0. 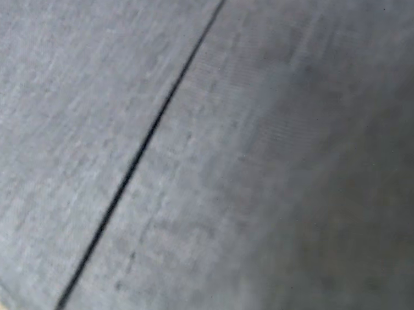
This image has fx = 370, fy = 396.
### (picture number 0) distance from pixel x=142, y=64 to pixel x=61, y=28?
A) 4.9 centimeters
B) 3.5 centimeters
B) 3.5 centimeters

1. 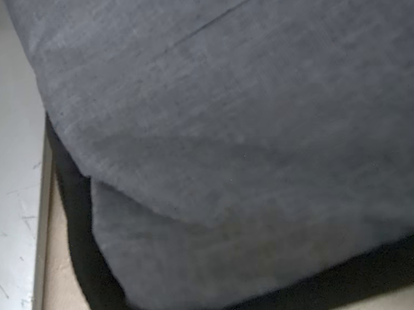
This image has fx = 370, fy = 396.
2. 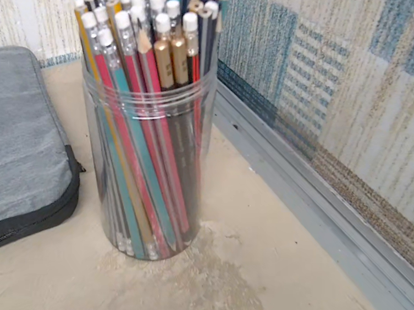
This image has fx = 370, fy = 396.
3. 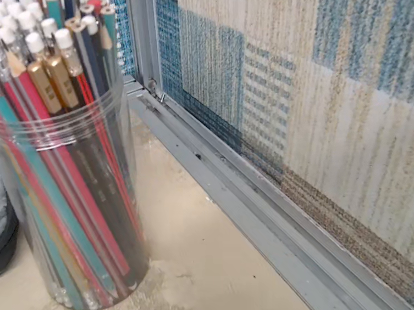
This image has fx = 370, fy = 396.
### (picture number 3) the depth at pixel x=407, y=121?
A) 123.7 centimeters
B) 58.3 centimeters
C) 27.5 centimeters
C) 27.5 centimeters

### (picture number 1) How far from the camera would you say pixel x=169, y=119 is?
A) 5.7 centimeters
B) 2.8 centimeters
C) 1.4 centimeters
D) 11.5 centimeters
D) 11.5 centimeters

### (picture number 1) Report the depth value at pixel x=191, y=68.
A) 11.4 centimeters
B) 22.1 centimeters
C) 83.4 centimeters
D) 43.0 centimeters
A) 11.4 centimeters

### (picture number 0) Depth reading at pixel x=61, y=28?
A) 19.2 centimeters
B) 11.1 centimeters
B) 11.1 centimeters

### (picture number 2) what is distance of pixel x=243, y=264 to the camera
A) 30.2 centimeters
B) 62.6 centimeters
A) 30.2 centimeters

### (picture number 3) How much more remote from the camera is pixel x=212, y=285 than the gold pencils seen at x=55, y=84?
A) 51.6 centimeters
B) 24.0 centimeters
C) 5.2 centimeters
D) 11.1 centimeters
D) 11.1 centimeters

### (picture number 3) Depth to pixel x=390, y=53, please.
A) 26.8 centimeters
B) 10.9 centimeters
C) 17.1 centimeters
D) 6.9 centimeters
A) 26.8 centimeters

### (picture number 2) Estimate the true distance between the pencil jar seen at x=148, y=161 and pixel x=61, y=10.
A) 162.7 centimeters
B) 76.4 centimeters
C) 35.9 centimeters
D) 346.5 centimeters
C) 35.9 centimeters

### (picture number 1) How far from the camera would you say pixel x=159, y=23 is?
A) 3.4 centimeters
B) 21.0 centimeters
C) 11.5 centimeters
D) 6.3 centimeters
C) 11.5 centimeters

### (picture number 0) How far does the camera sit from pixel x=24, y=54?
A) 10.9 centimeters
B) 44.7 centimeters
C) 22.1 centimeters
A) 10.9 centimeters

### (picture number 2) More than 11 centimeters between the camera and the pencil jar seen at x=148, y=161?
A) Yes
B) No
A) Yes

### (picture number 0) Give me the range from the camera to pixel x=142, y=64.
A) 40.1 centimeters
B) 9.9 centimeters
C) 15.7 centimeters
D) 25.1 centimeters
B) 9.9 centimeters

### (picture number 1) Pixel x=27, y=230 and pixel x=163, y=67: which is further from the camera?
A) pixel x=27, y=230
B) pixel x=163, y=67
A) pixel x=27, y=230

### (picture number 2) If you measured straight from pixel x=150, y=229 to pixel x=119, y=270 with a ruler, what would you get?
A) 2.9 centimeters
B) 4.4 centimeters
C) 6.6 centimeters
B) 4.4 centimeters

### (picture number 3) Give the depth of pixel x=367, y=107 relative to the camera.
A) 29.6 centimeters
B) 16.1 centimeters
A) 29.6 centimeters

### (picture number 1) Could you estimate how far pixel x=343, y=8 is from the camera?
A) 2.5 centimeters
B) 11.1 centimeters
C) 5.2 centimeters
B) 11.1 centimeters

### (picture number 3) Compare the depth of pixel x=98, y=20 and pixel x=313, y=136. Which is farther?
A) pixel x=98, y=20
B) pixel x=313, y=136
B) pixel x=313, y=136

